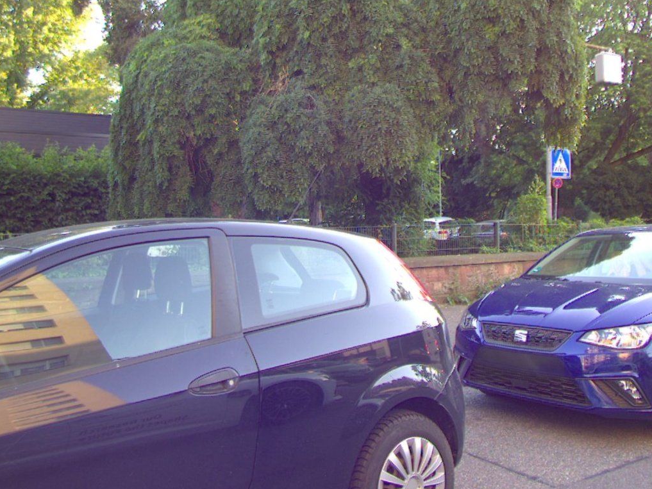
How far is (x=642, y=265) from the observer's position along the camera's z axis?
253 inches

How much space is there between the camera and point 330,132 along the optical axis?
9406 millimetres

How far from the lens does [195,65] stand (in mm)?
9542

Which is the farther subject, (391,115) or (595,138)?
(595,138)

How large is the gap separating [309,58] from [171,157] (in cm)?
265

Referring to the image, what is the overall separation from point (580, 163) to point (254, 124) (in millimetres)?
32739

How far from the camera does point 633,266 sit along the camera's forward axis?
634 centimetres

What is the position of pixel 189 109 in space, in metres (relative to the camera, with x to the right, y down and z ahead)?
(-2.16, -2.05, 9.69)

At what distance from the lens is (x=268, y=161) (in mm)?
9111

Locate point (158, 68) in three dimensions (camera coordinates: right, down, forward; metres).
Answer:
(-2.70, -2.71, 9.79)

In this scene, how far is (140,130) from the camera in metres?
10.1

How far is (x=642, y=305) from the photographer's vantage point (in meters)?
4.51

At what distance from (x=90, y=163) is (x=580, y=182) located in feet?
82.8

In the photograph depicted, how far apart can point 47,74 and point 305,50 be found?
4161 cm

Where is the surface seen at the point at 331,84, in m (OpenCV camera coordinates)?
(0.08, -2.34, 9.50)

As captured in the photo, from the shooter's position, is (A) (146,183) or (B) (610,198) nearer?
(A) (146,183)

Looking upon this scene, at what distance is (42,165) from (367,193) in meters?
7.30

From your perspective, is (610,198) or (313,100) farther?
(610,198)

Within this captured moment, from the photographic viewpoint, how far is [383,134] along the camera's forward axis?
891 centimetres

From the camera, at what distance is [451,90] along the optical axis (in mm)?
9676

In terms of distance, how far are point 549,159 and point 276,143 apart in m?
11.1

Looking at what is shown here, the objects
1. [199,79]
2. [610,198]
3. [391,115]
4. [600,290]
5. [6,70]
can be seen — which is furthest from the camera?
[6,70]

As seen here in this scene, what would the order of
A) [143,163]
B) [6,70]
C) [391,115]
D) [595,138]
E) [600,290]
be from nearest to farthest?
[600,290]
[391,115]
[143,163]
[595,138]
[6,70]
